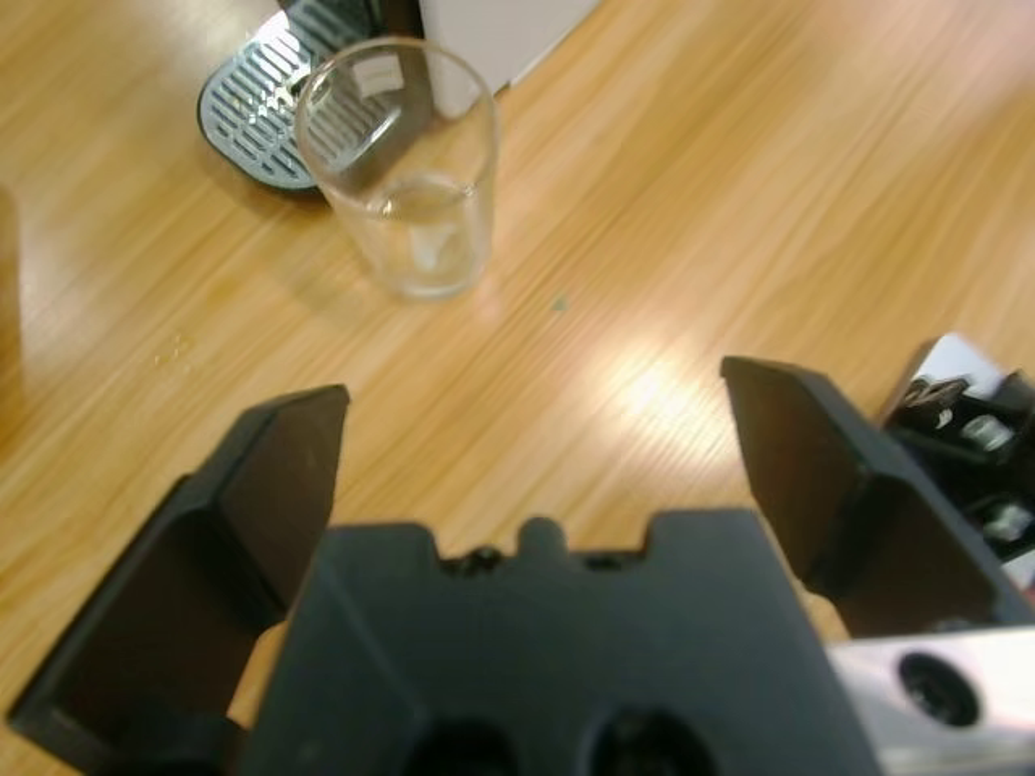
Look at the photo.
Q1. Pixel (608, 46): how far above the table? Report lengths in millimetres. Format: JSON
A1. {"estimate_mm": 0}

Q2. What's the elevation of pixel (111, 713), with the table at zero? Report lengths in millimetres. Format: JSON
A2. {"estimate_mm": 177}

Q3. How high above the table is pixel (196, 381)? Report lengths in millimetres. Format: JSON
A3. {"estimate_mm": 0}

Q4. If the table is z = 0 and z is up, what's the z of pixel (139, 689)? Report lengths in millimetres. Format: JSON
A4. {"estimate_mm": 173}

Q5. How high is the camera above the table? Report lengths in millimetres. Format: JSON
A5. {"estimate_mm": 240}

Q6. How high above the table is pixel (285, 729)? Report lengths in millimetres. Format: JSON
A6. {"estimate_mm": 194}

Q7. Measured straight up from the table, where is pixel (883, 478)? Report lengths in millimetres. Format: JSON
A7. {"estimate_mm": 173}

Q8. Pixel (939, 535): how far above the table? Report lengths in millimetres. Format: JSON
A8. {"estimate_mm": 179}

